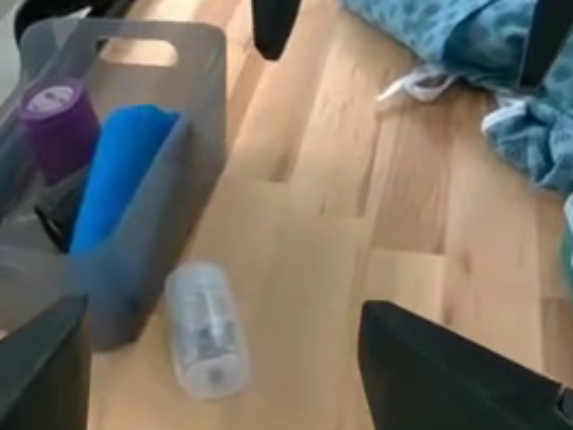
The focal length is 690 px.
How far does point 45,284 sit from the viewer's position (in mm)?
298

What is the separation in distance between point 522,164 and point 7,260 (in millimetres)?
290

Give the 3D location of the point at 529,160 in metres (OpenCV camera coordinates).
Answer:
(0.131, -0.030, 0.411)

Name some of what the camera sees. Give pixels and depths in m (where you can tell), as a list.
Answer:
- clear grey bin (62, 184)
- purple roll (56, 133): 0.404 m
- small see-through tube (205, 333)
- blue roll (120, 177)

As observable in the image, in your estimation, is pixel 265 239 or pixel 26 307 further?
pixel 265 239

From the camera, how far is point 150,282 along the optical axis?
0.35m

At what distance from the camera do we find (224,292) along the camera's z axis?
341 millimetres

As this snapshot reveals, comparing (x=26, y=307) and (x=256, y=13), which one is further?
(x=26, y=307)

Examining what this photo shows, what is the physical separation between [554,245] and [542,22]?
9.96 inches

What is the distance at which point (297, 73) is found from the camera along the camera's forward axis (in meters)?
0.52

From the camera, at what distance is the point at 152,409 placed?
31.8 centimetres

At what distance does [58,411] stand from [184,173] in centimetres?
29.0

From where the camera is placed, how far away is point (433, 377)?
0.290 ft

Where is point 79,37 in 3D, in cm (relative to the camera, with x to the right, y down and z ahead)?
(-13.6, -11.8, 44.0)

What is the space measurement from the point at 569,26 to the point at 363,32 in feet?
1.35

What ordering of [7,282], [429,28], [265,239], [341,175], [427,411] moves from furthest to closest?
[429,28] → [341,175] → [265,239] → [7,282] → [427,411]

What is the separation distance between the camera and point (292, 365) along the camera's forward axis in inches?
13.18

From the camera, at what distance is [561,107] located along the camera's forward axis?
425 mm
